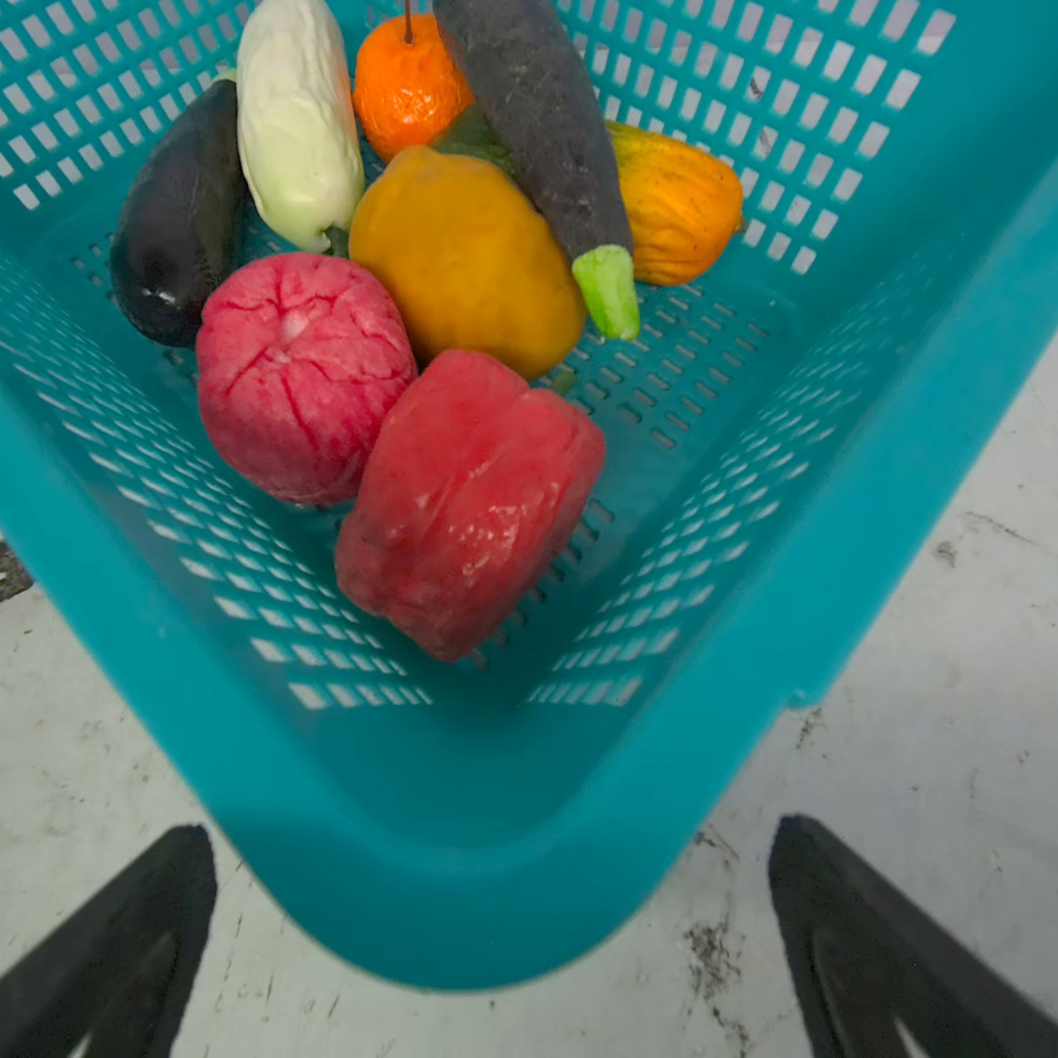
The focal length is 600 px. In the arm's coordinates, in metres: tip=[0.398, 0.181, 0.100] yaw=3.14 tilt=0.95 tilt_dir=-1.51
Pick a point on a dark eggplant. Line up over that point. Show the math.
Dark eggplant: pixel (176, 219)
Spot straight below the gripper: (478, 852)
Error right in the picture ≈ -0.112 m
Error up in the picture ≈ 0.192 m
Picture right, in the arm's axes = (cos(yaw), sin(yaw)) = (cos(3.14), sin(3.14)) = (-1.000, 0.002)
Picture up, in the arm's axes = (-sin(yaw), cos(yaw)) = (-0.002, -1.000)
Move = error right * picture right + error up * picture up = -0.112 * (-1.000, 0.002) + 0.192 * (-0.002, -1.000) = (0.112, -0.192) m
New position = tip + move = (0.398, 0.181) + (0.112, -0.192) = (0.510, -0.011) m
Length of the move = sqrt(0.112^2 + (-0.192)^2) = 0.222 m
Lined up already (within 0.02 m)? 0.222 >= 0.02, so no
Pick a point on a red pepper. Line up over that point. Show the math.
Red pepper: pixel (465, 503)
Spot straight below the gripper: (478, 852)
Error right in the picture ≈ -0.005 m
Error up in the picture ≈ 0.070 m
Picture right, in the arm's axes = (cos(yaw), sin(yaw)) = (cos(3.14), sin(3.14)) = (-1.000, 0.002)
Picture up, in the arm's axes = (-sin(yaw), cos(yaw)) = (-0.002, -1.000)
Move = error right * picture right + error up * picture up = -0.005 * (-1.000, 0.002) + 0.070 * (-0.002, -1.000) = (0.005, -0.070) m
New position = tip + move = (0.398, 0.181) + (0.005, -0.070) = (0.403, 0.111) m
Length of the move = sqrt(0.005^2 + (-0.070)^2) = 0.070 m
Lined up already (within 0.02 m)? 0.070 >= 0.02, so no
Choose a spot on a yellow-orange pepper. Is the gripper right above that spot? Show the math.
Yellow-orange pepper: pixel (465, 257)
Spot straight below the gripper: (478, 852)
Error right in the picture ≈ -0.005 m
Error up in the picture ≈ 0.151 m
Picture right, in the arm's axes = (cos(yaw), sin(yaw)) = (cos(3.14), sin(3.14)) = (-1.000, 0.002)
Picture up, in the arm's axes = (-sin(yaw), cos(yaw)) = (-0.002, -1.000)
Move = error right * picture right + error up * picture up = -0.005 * (-1.000, 0.002) + 0.151 * (-0.002, -1.000) = (0.005, -0.151) m
New position = tip + move = (0.398, 0.181) + (0.005, -0.151) = (0.403, 0.030) m
Length of the move = sqrt(0.005^2 + (-0.151)^2) = 0.151 m
Lined up (within 0.02 m)? 0.151 >= 0.02, so no
